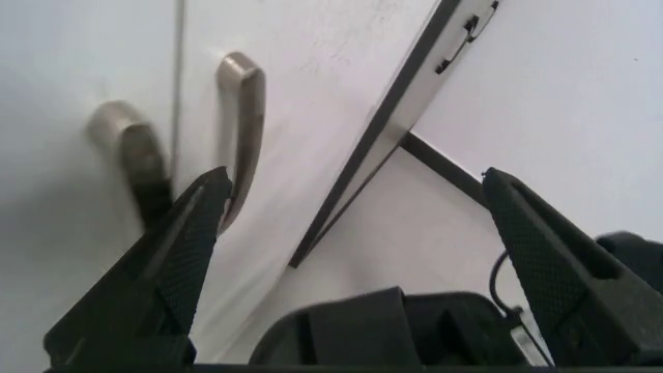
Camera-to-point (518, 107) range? Roughly 45.8 inches from the viewpoint.
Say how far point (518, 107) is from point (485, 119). It's about 4.4 inches.
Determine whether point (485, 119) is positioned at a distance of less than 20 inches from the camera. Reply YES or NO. NO
